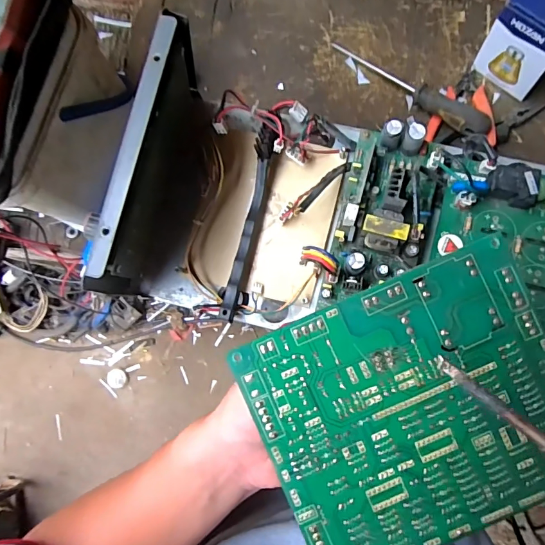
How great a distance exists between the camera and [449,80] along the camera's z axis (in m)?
0.549

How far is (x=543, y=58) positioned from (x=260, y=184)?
371 millimetres

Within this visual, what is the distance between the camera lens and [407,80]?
55.4 centimetres

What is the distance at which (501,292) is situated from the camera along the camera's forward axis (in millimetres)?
194

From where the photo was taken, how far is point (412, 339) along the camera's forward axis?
19.1 cm

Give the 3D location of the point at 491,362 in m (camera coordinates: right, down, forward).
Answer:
(0.105, 0.043, 0.192)

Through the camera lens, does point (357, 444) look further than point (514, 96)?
No

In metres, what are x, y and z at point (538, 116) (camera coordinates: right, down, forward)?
(0.347, -0.202, 0.534)

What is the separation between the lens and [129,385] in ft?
4.473

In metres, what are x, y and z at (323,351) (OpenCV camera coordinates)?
(0.024, 0.037, 0.189)

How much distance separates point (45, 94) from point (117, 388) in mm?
1163

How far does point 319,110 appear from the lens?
1.844 feet

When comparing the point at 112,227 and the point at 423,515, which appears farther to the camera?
the point at 112,227

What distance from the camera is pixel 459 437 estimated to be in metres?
0.188

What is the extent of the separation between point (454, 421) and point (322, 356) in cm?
6.9

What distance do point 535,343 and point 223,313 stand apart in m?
0.225

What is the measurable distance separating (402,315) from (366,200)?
0.167 meters

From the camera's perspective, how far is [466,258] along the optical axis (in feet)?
0.641

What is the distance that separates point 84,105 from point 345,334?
1.297 ft

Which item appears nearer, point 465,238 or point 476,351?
point 476,351

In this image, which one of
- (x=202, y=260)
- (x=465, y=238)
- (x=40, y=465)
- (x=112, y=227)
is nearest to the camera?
(x=112, y=227)

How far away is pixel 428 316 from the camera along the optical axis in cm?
19.2

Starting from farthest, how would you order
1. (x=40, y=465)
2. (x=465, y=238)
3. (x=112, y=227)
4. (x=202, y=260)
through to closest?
(x=40, y=465), (x=202, y=260), (x=465, y=238), (x=112, y=227)
